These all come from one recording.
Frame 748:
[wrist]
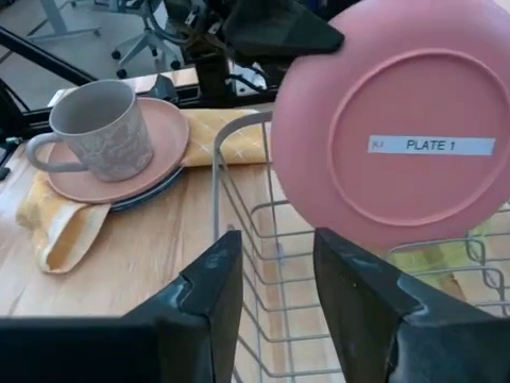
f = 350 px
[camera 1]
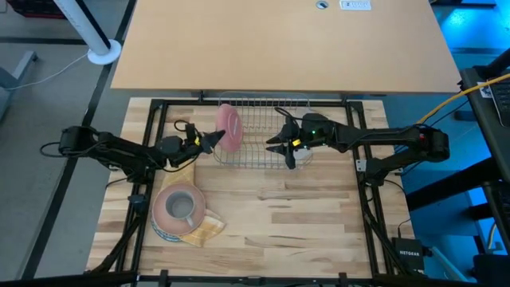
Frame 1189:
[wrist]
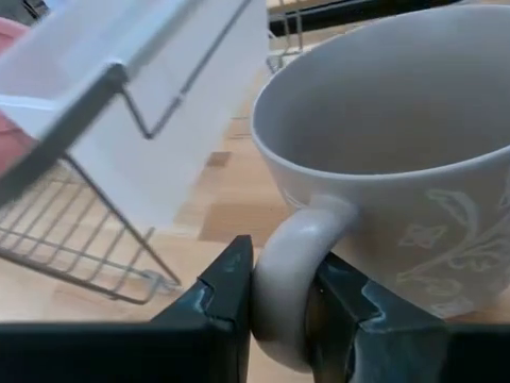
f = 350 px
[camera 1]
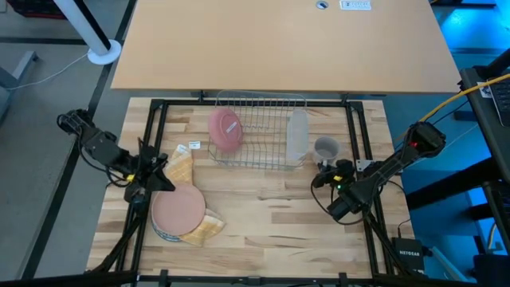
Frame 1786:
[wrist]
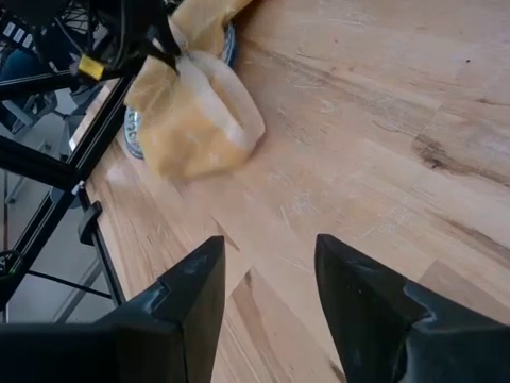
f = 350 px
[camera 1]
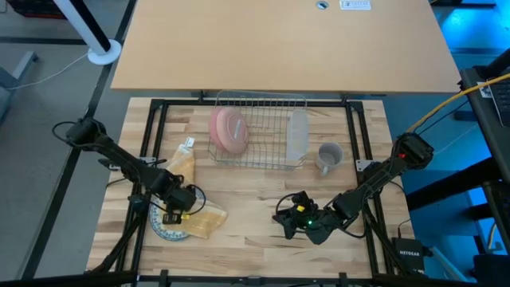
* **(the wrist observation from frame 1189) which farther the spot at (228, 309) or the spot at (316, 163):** The spot at (316, 163)
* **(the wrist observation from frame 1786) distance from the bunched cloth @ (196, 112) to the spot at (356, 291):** 28 centimetres
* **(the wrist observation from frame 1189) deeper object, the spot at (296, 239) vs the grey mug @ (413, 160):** The grey mug @ (413, 160)
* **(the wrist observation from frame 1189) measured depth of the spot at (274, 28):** 41 centimetres
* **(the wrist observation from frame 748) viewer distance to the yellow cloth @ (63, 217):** 38 centimetres
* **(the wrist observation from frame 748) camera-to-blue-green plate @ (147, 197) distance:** 42 centimetres
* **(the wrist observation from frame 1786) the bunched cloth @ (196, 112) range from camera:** 33 centimetres
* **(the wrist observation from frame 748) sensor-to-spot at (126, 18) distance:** 311 centimetres
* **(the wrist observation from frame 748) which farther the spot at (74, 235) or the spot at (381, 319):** The spot at (74, 235)
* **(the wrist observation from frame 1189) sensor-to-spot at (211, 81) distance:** 22 centimetres
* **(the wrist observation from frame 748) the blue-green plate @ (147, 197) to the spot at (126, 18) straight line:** 331 centimetres
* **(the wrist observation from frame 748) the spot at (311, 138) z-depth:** 24 centimetres
